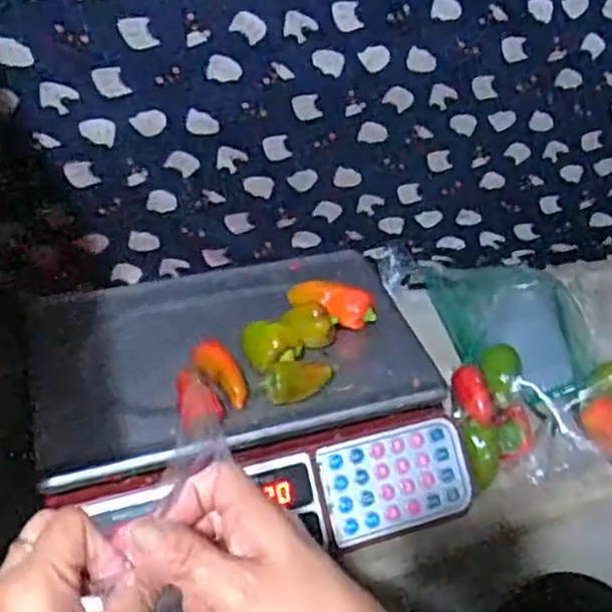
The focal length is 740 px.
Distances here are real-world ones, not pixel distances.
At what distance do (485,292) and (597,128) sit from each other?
0.271m

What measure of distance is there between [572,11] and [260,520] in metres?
0.741

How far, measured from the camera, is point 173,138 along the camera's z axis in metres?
0.776

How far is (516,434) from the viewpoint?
700 mm

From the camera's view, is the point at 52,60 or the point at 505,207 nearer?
the point at 52,60

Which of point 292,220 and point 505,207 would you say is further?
point 505,207

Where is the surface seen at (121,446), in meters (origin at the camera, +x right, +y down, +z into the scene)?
(-0.176, 0.136, 0.725)

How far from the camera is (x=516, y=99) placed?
0.883m

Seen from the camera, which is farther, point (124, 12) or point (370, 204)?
point (370, 204)

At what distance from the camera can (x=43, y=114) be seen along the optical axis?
720 millimetres

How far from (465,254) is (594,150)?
0.218m

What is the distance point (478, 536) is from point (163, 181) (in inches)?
19.01

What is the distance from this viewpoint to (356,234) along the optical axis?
0.931 m

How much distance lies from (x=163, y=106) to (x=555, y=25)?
17.85 inches

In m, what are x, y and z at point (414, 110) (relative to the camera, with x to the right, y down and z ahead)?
(0.126, -0.225, 0.851)

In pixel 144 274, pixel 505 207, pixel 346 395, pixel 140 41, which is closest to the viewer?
pixel 346 395

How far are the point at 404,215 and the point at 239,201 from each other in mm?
218

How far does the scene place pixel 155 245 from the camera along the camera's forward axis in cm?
84.2

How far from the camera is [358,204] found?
2.988ft

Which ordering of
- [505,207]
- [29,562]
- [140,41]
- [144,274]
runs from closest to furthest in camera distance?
[29,562]
[140,41]
[144,274]
[505,207]

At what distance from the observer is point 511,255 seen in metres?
1.011

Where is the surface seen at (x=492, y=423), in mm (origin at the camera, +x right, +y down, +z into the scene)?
(181, 115, 707)

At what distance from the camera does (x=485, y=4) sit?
79.2 cm
